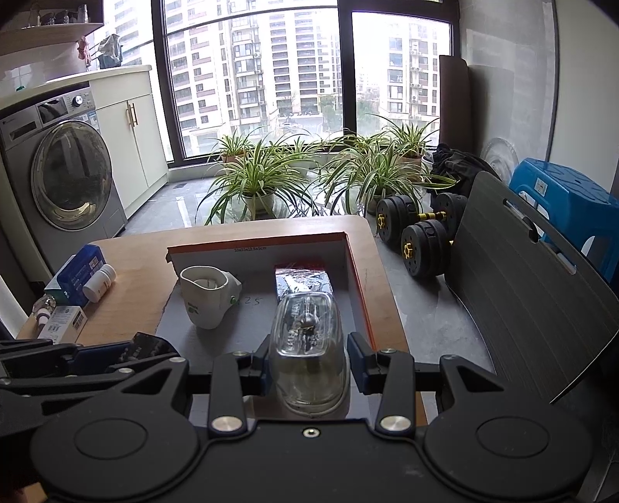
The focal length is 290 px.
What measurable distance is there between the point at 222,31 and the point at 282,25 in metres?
0.389

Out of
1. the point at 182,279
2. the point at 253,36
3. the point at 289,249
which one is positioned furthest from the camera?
the point at 253,36

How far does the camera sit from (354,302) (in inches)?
11.36

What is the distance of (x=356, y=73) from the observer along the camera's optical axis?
1479 millimetres

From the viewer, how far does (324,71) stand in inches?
58.54

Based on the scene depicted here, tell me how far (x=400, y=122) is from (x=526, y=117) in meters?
0.906

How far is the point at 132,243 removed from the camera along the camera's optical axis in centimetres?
47.1

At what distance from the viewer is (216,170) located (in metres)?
1.833

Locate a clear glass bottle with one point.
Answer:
(308, 349)

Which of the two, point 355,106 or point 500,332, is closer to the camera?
point 500,332

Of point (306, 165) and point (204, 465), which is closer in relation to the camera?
point (204, 465)

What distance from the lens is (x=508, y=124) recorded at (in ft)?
3.376

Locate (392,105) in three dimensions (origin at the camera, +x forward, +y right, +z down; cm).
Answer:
(158.9, 51.9, -107.2)

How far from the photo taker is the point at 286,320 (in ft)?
0.380

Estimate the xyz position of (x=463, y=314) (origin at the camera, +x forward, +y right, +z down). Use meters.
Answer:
(0.779, 0.458, 0.127)

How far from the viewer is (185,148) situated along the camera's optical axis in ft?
5.986

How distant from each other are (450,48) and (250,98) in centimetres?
137.5

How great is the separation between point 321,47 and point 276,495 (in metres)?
1.962
